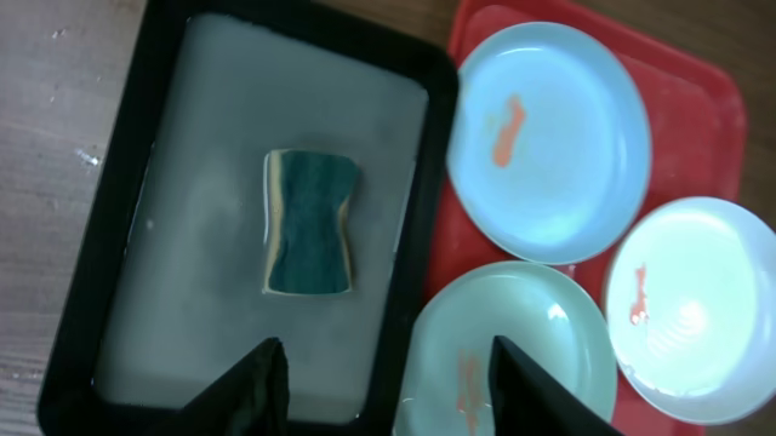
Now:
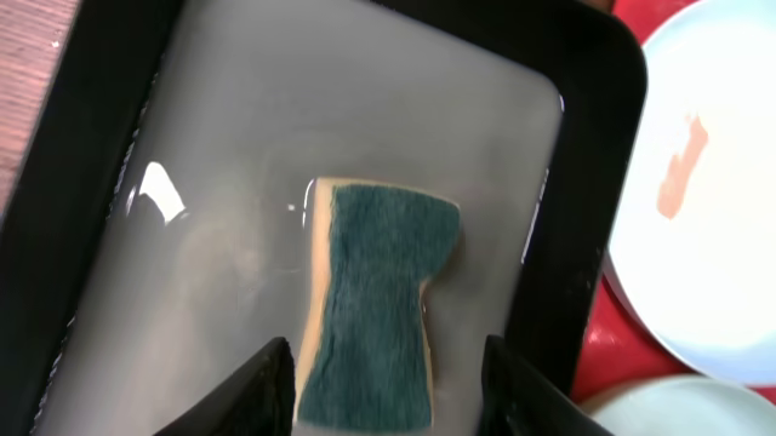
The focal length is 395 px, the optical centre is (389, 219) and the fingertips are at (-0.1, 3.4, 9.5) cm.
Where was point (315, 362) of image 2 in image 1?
[277, 256]
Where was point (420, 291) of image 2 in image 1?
[339, 210]
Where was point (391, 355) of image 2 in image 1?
[320, 248]
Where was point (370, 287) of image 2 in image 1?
[306, 210]
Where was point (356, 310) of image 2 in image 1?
[299, 224]
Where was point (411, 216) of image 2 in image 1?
[326, 167]
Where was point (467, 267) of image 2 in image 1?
[369, 193]
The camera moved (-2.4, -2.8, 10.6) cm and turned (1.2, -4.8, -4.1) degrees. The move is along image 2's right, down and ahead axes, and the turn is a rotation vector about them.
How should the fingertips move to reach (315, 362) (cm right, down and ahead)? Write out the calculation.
In image 1: (277, 256)
Lens distortion: small
With the camera's turn undone = (277, 256) rotated by (-1.2, 4.8, 4.1) degrees = (309, 257)
Shift in y = 257 − 362 = -105 px
Pixels from centre = 257 − 219 = 38 px
Depth = (focal length × move down − pixels from centre × move ahead) ÷ shift = (395 × (-2.8) − 38 × 10.6) ÷ (-105) = (-1106 − 402.8) ÷ (-105) = -1508.8 ÷ (-105) = 14.4 cm
Right of the camera = (x − centre x) × depth ÷ focal length = (315 − 389) × 14.4 ÷ 395 = -2.7 cm
Down from the camera = (y − centre y) × depth ÷ focal length = (362 − 219) × 14.4 ÷ 395 = 5.2 cm
Offset = (right, down, depth) − fingertips = (-2.7, 5.2, 14.4) − (-0.1, 3.4, 9.5) = (-2.6, 1.8, 4.9) cm
Is that point where the fingertips would close? no
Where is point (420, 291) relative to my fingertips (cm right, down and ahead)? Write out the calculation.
In image 1: (339, 210)
Lens distortion: small
With the camera's turn undone = (339, 210) rotated by (-1.2, 4.8, 4.1) degrees = (373, 216)
Shift in y = 216 − 291 = -75 px
Pixels from centre = 216 − 219 = -3 px
Depth = (focal length × move down − pixels from centre × move ahead) ÷ shift = (395 × (-2.8) − (-3) × 10.6) ÷ (-75) = (-1106 − (-31.8)) ÷ (-75) = -1074.2 ÷ (-75) = 14.3 cm
Right of the camera = (x − centre x) × depth ÷ focal length = (420 − 389) × 14.3 ÷ 395 = 1.1 cm
Down from the camera = (y − centre y) × depth ÷ focal length = (291 − 219) × 14.3 ÷ 395 = 2.6 cm
Offset = (right, down, depth) − fingertips = (1.1, 2.6, 14.3) − (-0.1, 3.4, 9.5) = (1.2, -0.8, 4.8) cm
Is that point where the fingertips would close? no
